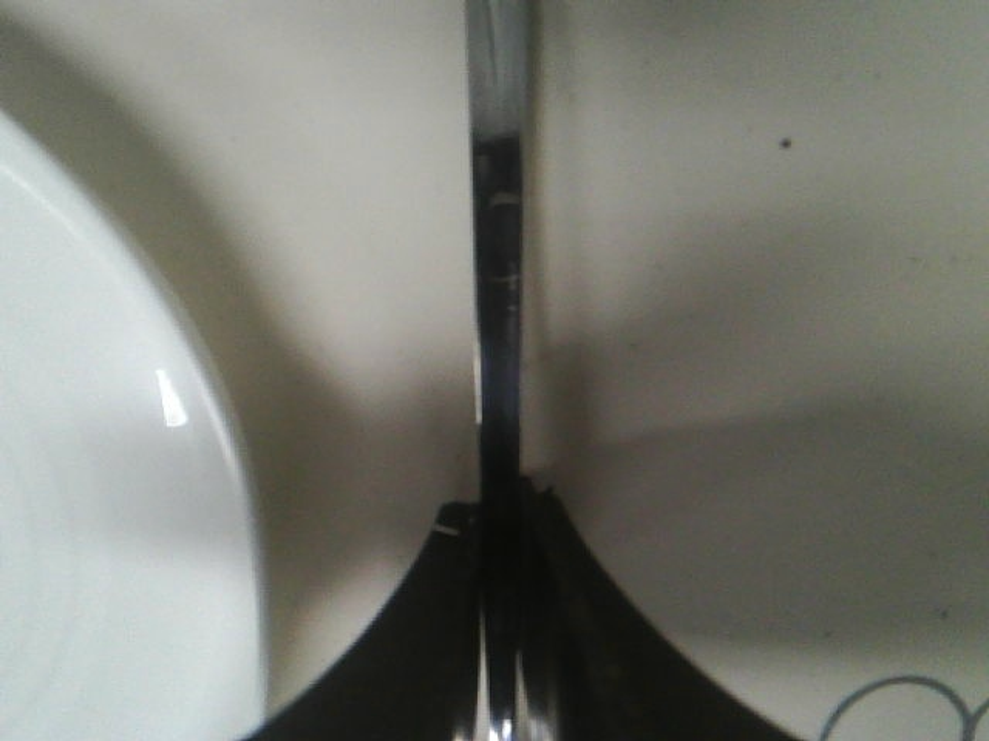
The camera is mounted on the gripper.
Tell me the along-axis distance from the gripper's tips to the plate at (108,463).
1.1 cm

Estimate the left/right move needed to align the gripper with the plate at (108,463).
left 6.5 cm

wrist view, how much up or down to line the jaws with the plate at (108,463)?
up 1.0 cm

